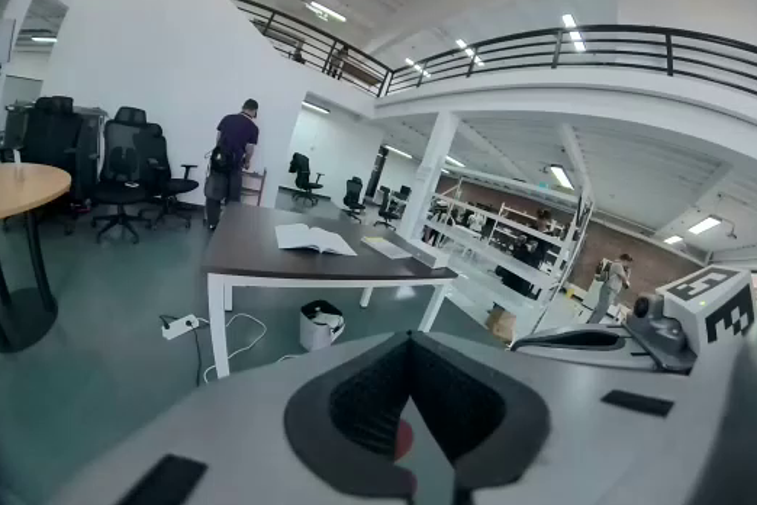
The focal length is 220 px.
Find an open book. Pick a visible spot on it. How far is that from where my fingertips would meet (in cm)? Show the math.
Where the fingertips would meet: pixel (417, 329), depth ≈ 11.0 cm
Open book: pixel (315, 241), depth ≈ 98.5 cm
Ahead = object depth − fingertip depth = 98.5 − 11.0 = 87.5 cm
Right of the fingertips ≈ -41.7 cm
Down from the fingertips ≈ 0.7 cm
Total distance = √(ahead² + right² + down²) = √(87.5² + (-41.7)² + 0.7²) = 96.9 cm
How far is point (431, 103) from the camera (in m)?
3.338
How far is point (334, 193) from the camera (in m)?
6.437
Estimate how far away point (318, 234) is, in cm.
112.0
